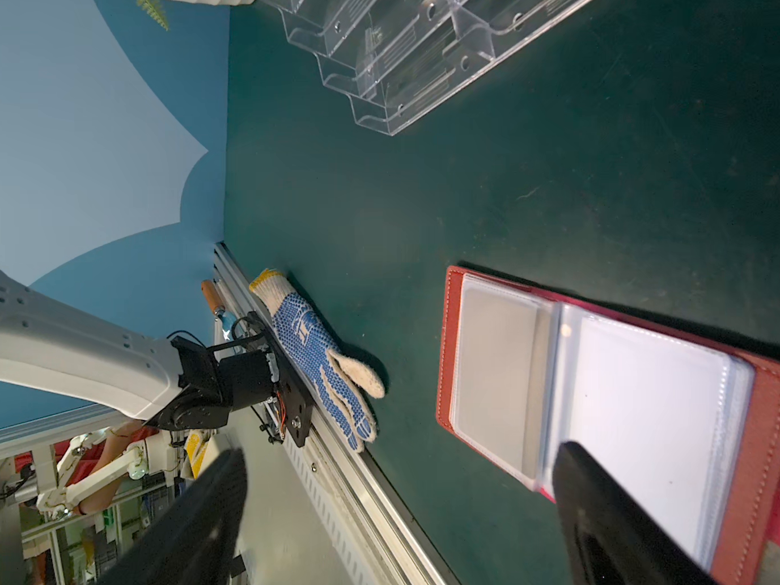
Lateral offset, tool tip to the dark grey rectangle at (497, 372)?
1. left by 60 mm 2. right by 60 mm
2.
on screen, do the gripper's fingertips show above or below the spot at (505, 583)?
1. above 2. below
1.
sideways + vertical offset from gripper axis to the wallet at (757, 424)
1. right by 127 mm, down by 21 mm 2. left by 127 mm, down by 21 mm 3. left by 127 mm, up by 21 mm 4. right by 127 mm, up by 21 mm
1.
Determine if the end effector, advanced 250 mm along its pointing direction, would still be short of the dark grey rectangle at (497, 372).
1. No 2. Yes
1.
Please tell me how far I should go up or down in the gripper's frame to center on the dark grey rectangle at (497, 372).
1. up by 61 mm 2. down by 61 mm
2.
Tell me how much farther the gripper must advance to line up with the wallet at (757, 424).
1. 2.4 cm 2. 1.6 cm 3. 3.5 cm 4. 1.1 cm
3.
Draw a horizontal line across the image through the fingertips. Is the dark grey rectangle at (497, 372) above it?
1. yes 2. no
1.
